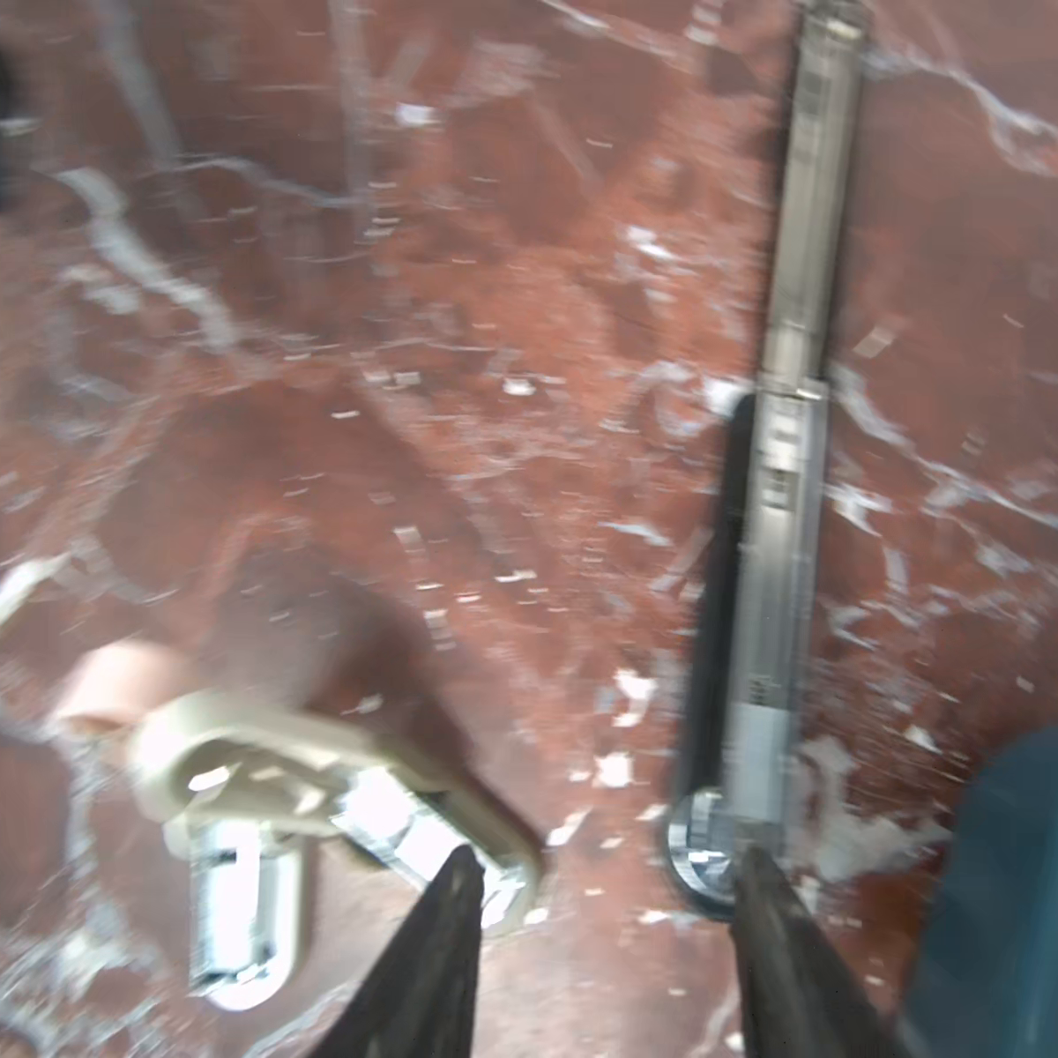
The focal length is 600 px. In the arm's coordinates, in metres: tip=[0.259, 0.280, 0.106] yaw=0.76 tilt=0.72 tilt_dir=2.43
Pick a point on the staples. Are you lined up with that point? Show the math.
Staples: pixel (759, 741)
Where the gripper would land if it went straight down: (619, 785)
Error right in the picture ≈ 0.038 m
Error up in the picture ≈ 0.015 m
Picture right, in the arm's axes = (cos(yaw), sin(yaw)) = (cos(0.76), sin(0.76)) = (0.725, 0.689)
Picture up, in the arm's axes = (-sin(yaw), cos(yaw)) = (-0.689, 0.725)
Move = error right × picture right + error up × picture up = 0.038 × (0.725, 0.689) + 0.015 × (-0.689, 0.725) = (0.017, 0.037) m
New position = tip + move = (0.259, 0.280) + (0.017, 0.037) = (0.276, 0.317) m
Length of the move = √(0.017² + 0.037²) = 0.041 m
Lined up (within 0.02 m)? 0.041 ≥ 0.02, so no
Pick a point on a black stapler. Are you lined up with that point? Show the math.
Black stapler: pixel (792, 459)
Where the gripper would land if it went straight down: (619, 785)
Error right in the picture ≈ 0.054 m
Error up in the picture ≈ 0.088 m
Picture right, in the arm's axes = (cos(yaw), sin(yaw)) = (cos(0.76), sin(0.76)) = (0.725, 0.689)
Picture up, in the arm's axes = (-sin(yaw), cos(yaw)) = (-0.689, 0.725)
Move = error right × picture right + error up × picture up = 0.054 × (0.725, 0.689) + 0.088 × (-0.689, 0.725) = (-0.021, 0.101) m
New position = tip + move = (0.259, 0.280) + (-0.021, 0.101) = (0.238, 0.381) m
Length of the move = √((-0.021)² + 0.101²) = 0.103 m
Lined up (within 0.02 m)? 0.103 ≥ 0.02, so no
